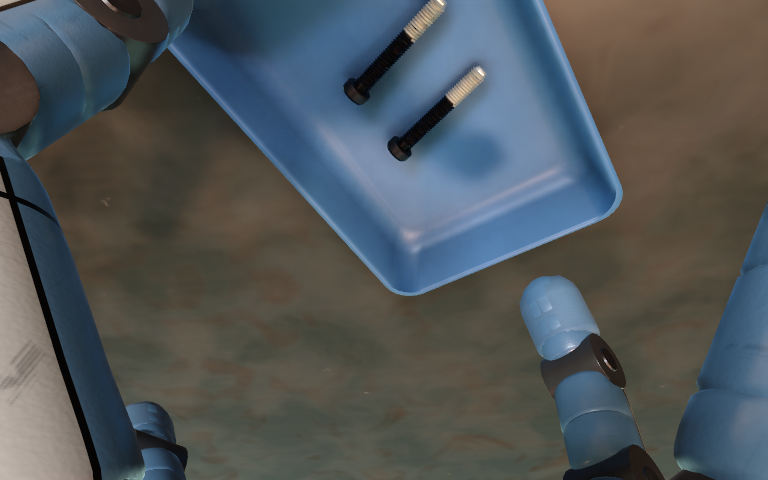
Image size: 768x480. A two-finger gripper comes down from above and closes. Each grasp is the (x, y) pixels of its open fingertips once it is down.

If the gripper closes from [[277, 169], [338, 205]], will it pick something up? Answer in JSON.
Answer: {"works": false, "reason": "misses"}

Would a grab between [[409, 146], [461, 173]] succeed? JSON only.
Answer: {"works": false, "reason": "finger_hits_object"}

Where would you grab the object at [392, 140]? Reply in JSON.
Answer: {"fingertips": [[407, 85], [463, 130]]}

